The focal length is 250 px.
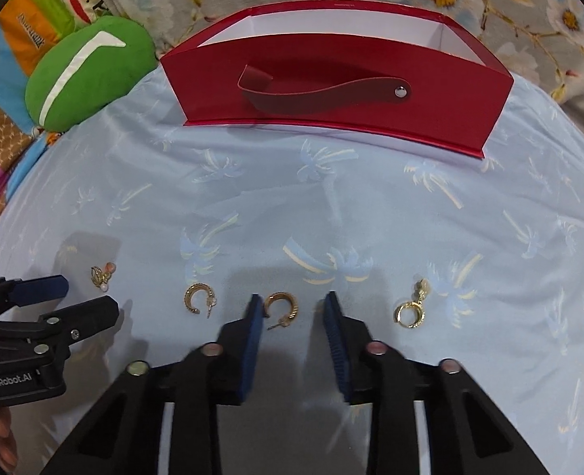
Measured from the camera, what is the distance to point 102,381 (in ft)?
0.340

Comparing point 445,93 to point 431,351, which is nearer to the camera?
point 431,351

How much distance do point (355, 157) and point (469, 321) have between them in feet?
0.472

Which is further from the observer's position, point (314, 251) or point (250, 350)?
point (314, 251)

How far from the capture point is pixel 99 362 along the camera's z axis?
0.111m

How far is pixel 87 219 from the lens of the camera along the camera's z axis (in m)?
0.183

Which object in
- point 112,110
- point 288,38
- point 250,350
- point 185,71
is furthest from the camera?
point 112,110

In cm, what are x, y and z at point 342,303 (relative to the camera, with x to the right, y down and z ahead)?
(2.6, 3.5, 12.7)

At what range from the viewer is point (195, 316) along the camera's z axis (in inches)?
5.05

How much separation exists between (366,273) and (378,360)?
0.069m

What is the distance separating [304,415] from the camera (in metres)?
0.096

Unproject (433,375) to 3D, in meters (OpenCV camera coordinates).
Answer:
(0.048, 0.047, 0.066)

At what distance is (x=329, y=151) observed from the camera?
0.192 meters

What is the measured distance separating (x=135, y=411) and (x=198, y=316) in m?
0.083

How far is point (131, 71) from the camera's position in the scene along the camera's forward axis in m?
0.399

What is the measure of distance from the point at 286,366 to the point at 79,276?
0.584ft

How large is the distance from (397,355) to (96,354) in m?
0.174

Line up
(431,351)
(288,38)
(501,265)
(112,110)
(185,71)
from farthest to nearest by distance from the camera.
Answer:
(112,110), (185,71), (288,38), (501,265), (431,351)

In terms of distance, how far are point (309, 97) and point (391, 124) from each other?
84 millimetres

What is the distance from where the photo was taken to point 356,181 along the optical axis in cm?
17.4

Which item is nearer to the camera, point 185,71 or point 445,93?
point 445,93

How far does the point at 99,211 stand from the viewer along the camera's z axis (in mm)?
187

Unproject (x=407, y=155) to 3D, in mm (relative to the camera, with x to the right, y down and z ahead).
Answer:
(95, -68, 184)
